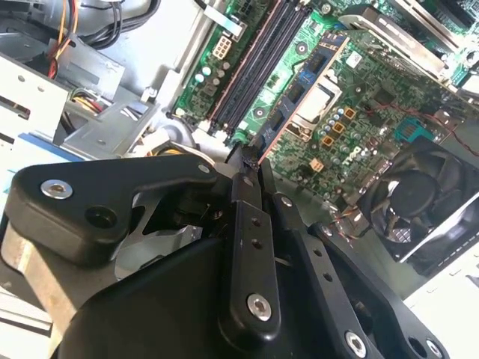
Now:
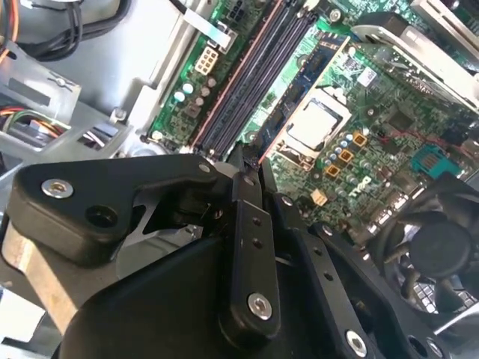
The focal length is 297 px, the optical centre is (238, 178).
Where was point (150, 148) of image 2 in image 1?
[173, 124]
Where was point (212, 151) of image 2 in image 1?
[225, 125]
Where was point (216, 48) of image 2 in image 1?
[230, 37]
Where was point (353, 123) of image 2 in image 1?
[344, 99]
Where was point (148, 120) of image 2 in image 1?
[172, 100]
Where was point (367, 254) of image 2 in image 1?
[359, 212]
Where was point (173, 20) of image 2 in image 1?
[193, 15]
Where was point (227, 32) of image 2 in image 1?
[238, 24]
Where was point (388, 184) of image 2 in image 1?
[375, 152]
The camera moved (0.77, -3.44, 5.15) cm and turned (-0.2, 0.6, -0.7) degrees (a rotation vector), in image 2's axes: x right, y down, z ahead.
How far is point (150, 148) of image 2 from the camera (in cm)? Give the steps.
Same point in image 1: (173, 124)
Lens distortion: small
Corrected for the turn = (173, 124) rotated by (0.2, -0.6, 0.7) degrees = (170, 122)
Disparity in y = 122 - 148 = -26 px
Pixels from centre = 122 - 178 = -56 px
Depth = (focal length × move down - pixels from centre × move ahead) / disparity = (297 × (-3.44) - (-56) × 5.15) / (-26) = (-1021.68 - (-288.4)) / (-26) = -733.28 / (-26) = 28.2 cm
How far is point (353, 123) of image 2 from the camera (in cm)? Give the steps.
Same point in image 1: (344, 99)
Lens distortion: small
Corrected for the turn = (344, 99) rotated by (0.2, -0.6, 0.7) degrees = (342, 99)
Disparity in y = 99 - 123 = -24 px
Pixels from centre = 99 - 178 = -79 px
Depth = (focal length × move down - pixels from centre × move ahead) / disparity = (297 × (-3.44) - (-79) × 5.15) / (-24) = (-1021.68 - (-406.85)) / (-24) = -614.83 / (-24) = 25.6 cm
